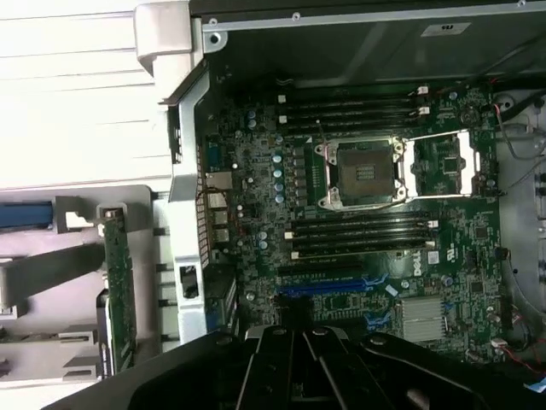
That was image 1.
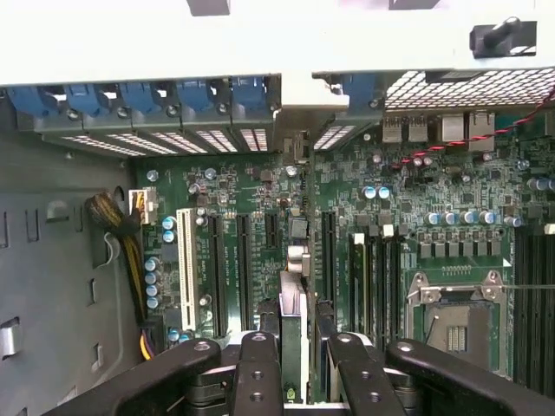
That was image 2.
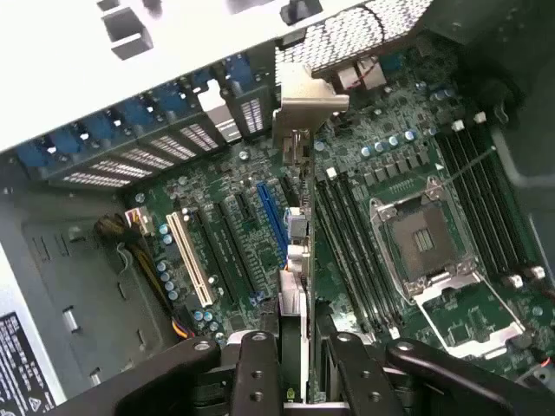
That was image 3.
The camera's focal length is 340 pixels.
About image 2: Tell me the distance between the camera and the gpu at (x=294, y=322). About 12.9 cm
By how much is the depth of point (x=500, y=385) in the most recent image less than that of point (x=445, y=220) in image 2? 16.2 cm
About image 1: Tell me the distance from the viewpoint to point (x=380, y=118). About 34.9 cm
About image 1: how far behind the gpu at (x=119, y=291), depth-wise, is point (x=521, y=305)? About 5.1 cm
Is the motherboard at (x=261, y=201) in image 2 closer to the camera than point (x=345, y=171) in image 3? Yes
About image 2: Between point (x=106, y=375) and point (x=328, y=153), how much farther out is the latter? About 4.2 cm
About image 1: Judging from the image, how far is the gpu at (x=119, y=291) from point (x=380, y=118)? About 30.9 cm
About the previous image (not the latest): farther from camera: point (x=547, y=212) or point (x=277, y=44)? Point (x=547, y=212)
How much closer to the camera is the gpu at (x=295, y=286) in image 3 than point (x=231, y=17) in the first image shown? 5.1 cm
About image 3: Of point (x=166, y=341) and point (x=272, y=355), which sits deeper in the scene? Point (x=166, y=341)
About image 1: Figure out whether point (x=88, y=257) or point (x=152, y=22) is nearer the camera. Point (x=152, y=22)
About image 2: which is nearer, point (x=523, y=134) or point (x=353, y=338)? Point (x=353, y=338)
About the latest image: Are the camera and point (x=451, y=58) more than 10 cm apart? Yes
